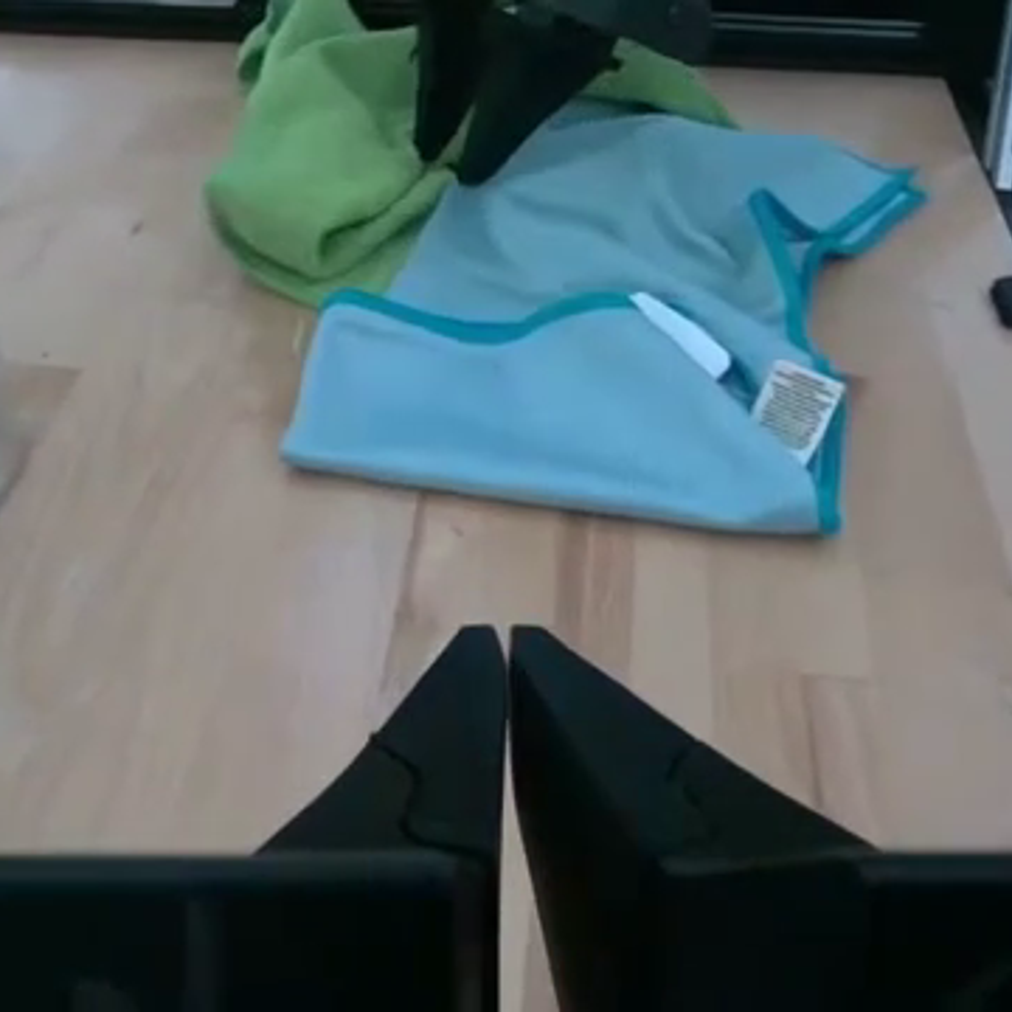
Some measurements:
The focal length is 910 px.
(1) Width across the white tag at (796, 406), please.
[1] 10.3 centimeters [2] 21.5 centimeters [3] 4.9 centimeters [4] 2.4 centimeters
Solution: 4
(2) Find which of the white tag at (796, 406) and the green cloth at (321, 186) lies farther from the camera.
[1] the white tag [2] the green cloth
Solution: 2
